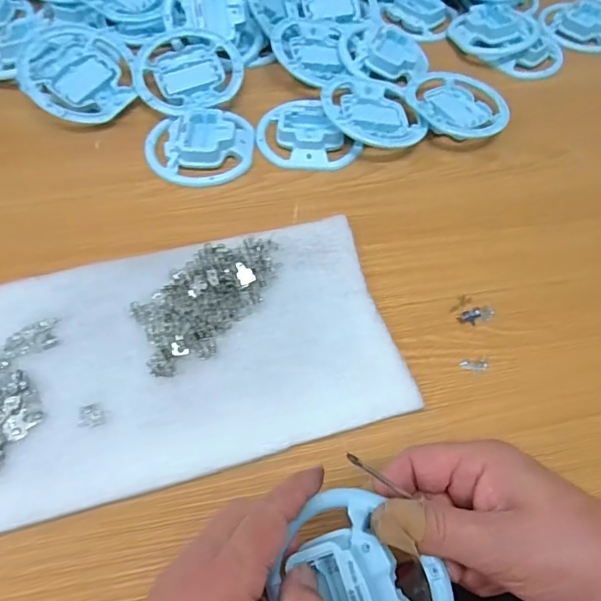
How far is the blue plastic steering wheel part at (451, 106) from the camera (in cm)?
51.2
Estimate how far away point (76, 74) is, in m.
0.48
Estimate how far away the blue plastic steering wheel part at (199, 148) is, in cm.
46.8
